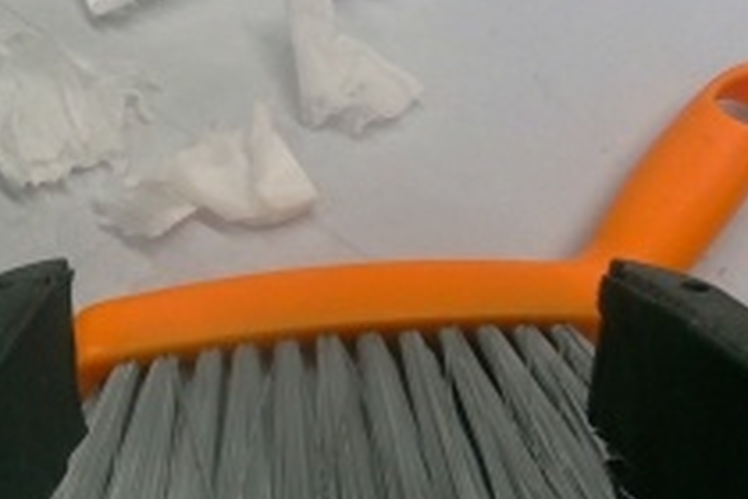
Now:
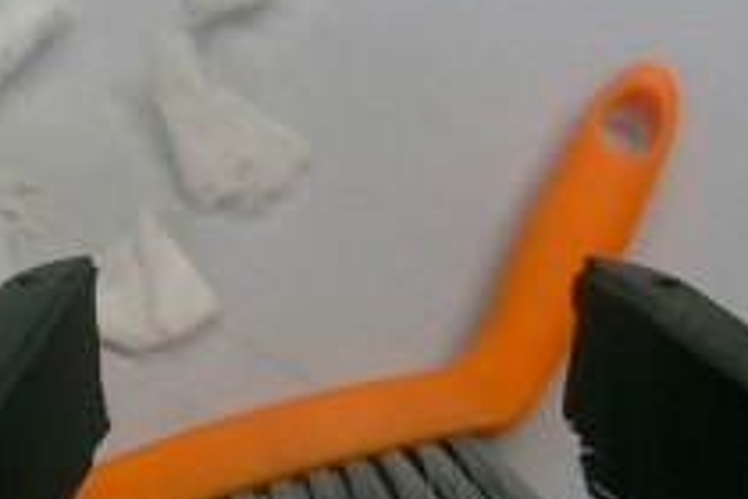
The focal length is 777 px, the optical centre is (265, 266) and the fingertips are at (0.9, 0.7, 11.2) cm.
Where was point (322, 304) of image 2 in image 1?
[421, 217]
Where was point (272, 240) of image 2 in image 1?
[375, 158]
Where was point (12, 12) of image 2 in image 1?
out of view
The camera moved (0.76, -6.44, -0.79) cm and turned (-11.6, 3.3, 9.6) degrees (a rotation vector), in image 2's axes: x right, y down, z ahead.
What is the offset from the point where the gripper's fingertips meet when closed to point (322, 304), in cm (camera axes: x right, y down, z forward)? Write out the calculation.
Match in image 1: (421, 217)
Lens distortion: small
Without the rotation = (421, 217) rotated by (11.6, -3.3, -9.6) degrees = (356, 34)
Disparity in y = 34 - 304 = -270 px
Pixels from centre = 34 - 266 = -232 px
Depth = (focal length * move down - pixels from centre * move ahead) / disparity = (777 * (-6.44) - (-232) * (-0.79)) / (-270) = (-5003.88 - 183.28) / (-270) = -5187.16 / (-270) = 19.2 cm
Right of the camera = (x - centre x) * depth / focal length = (322 - 265) * 19.2 / 777 = 1.4 cm
Down from the camera = (y - centre y) * depth / focal length = (304 - 266) * 19.2 / 777 = 0.9 cm
From the fingertips = (right, down, depth) - fingertips = (1.4, 0.9, 19.2) - (0.9, 0.7, 11.2) = (0.5, 0.2, 8.0) cm
Would closing now pinch that exact spot? no
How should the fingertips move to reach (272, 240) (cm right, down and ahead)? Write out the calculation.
Match in image 1: (375, 158)
Lens distortion: small
Without the rotation = (375, 158) rotated by (11.6, -3.3, -9.6) degrees = (300, -22)
Disparity in y = -22 - 240 = -262 px
Pixels from centre = -22 - 266 = -288 px
Depth = (focal length * move down - pixels from centre * move ahead) / disparity = (777 * (-6.44) - (-288) * (-0.79)) / (-262) = (-5003.88 - 227.52) / (-262) = -5231.4 / (-262) = 20.0 cm
Right of the camera = (x - centre x) * depth / focal length = (272 - 265) * 20.0 / 777 = 0.2 cm
Down from the camera = (y - centre y) * depth / focal length = (240 - 266) * 20.0 / 777 = -0.7 cm
From the fingertips = (right, down, depth) - fingertips = (0.2, -0.7, 20.0) - (0.9, 0.7, 11.2) = (-0.7, -1.4, 8.8) cm
Would closing now pinch that exact spot? no
